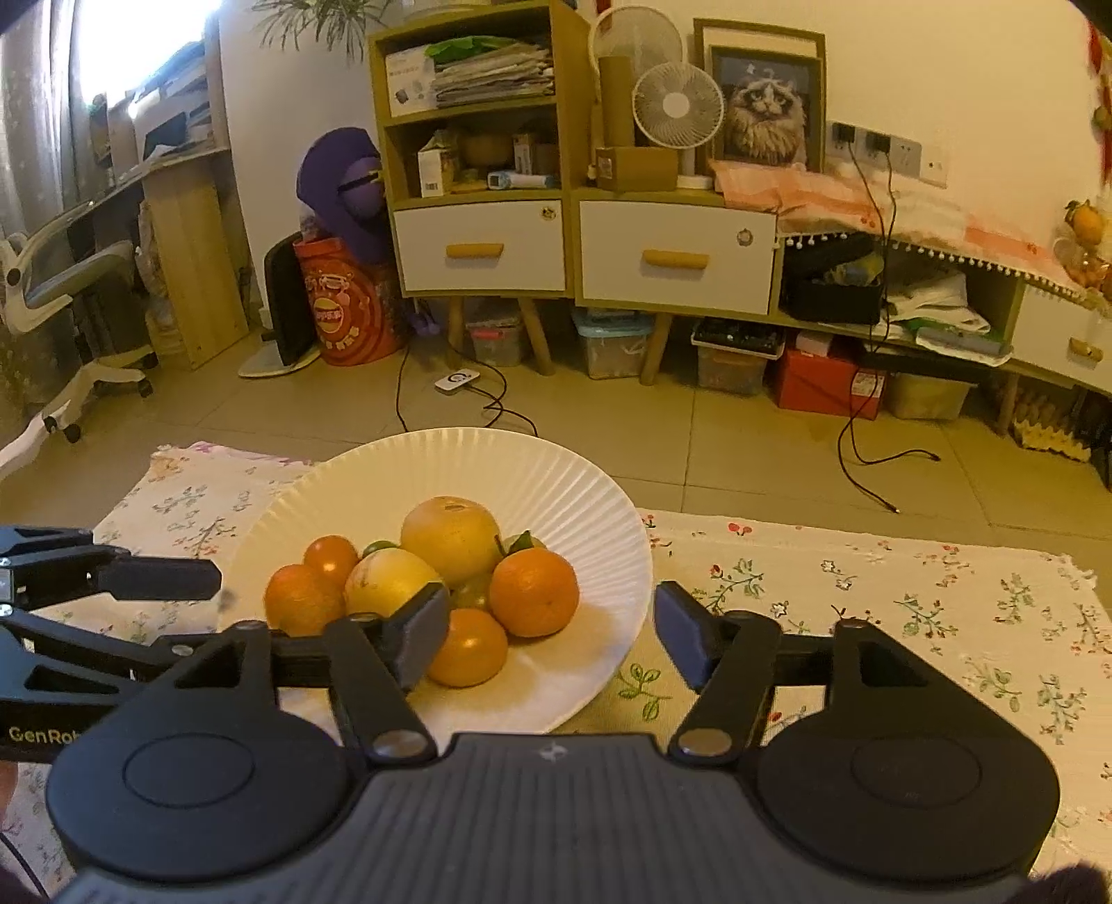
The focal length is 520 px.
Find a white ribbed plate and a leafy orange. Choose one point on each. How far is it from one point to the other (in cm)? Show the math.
White ribbed plate: at (557, 480), depth: about 28.6 cm
Leafy orange: at (534, 592), depth: about 20.5 cm
Offset in the image plane: about 4.5 cm
Depth offset = 28.6 - 20.5 = 8.1 cm
Total distance = sqrt(offset in the image plane^2 + depth offset^2) = sqrt(4.5^2 + 8.1^2) = 9.3 cm
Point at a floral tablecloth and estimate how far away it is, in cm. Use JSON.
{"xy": [904, 606], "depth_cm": 22.9}
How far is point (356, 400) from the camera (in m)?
1.119
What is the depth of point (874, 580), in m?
0.246
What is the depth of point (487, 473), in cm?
30.2
